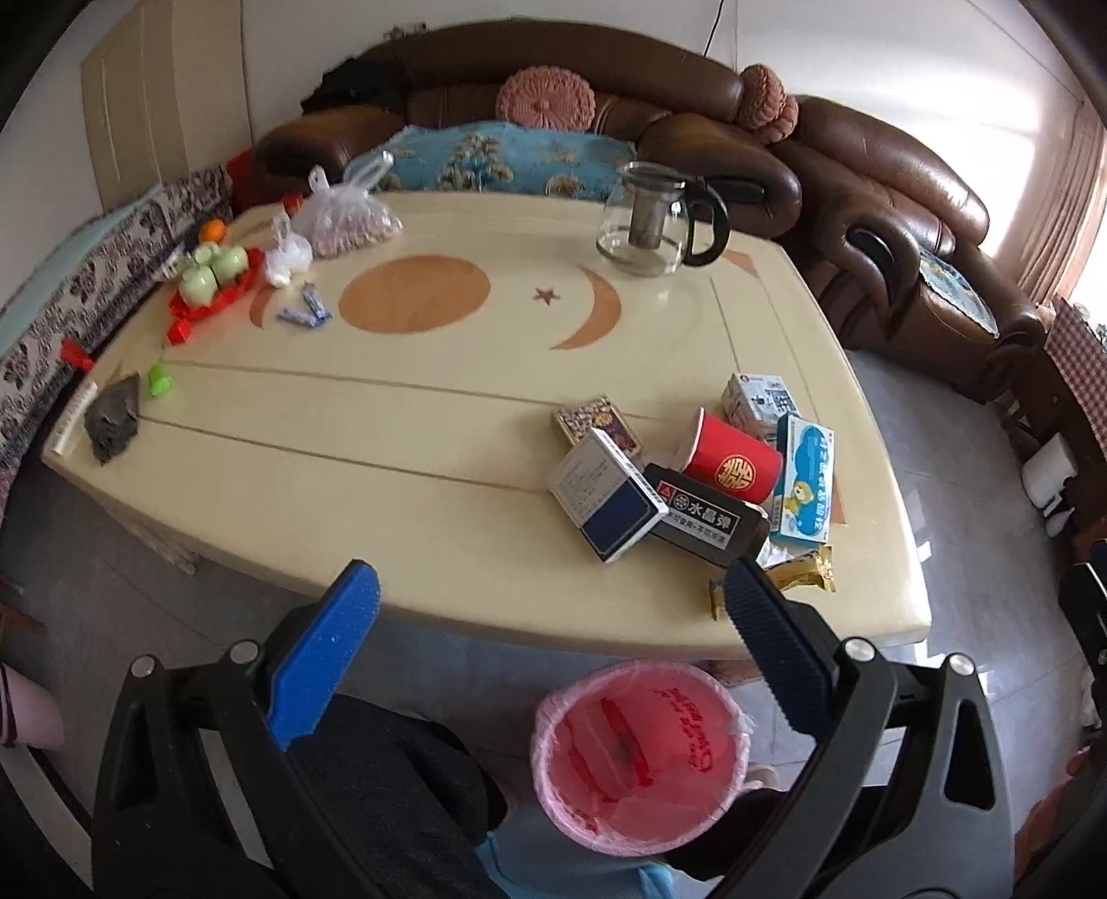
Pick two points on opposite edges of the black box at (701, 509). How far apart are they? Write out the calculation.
True span ≈ 5.1 cm
Opposite edges: (683, 550), (711, 488)
Span in the image = sqrt((711 - 683)^2 + (550 - 488)^2) = 68 px
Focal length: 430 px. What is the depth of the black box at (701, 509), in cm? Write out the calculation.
Distance = focal length * true span / span in the image = 430 * 5.1 / 68 = 32.2 cm
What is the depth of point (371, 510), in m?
0.334
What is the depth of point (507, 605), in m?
0.298
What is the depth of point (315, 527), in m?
0.317
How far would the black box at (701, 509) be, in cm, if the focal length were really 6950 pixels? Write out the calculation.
Distance = focal length * true span / span in the image = 6950 * 5.1 / 68 = 521.2 cm
